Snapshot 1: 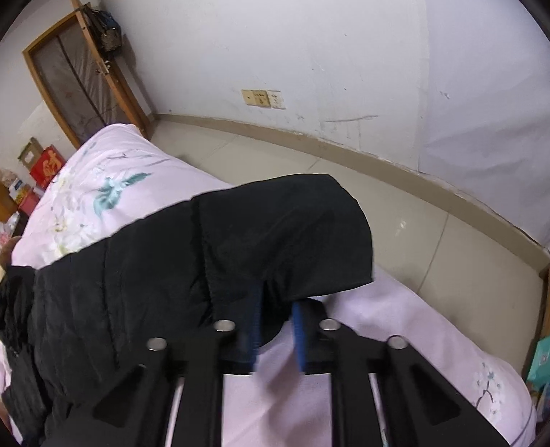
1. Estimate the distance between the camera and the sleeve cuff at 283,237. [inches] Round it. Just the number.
5
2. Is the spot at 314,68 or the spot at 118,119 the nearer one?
spot at 314,68
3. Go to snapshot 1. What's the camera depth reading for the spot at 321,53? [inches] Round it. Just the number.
22
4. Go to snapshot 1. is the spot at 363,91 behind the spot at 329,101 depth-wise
no
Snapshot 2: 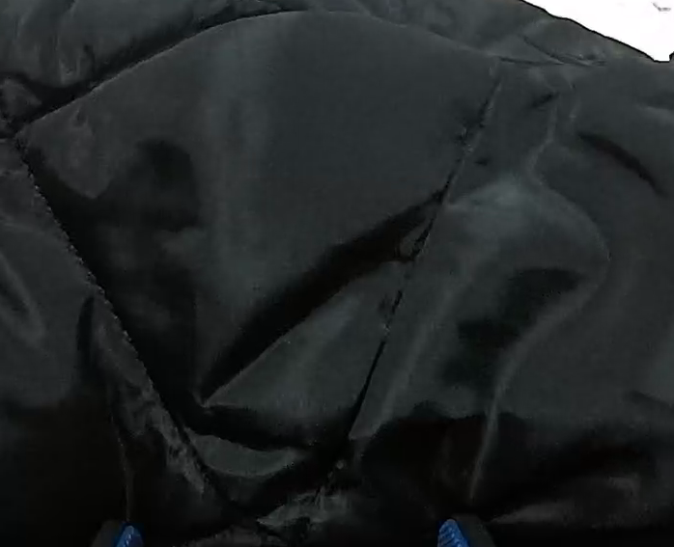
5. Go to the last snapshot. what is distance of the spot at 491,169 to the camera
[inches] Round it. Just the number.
4
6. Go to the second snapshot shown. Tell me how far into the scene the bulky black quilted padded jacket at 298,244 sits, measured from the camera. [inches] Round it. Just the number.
4
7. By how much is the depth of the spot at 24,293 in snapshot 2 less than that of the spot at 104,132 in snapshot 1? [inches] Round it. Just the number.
21
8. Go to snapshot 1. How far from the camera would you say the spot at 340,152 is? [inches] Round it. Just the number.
34
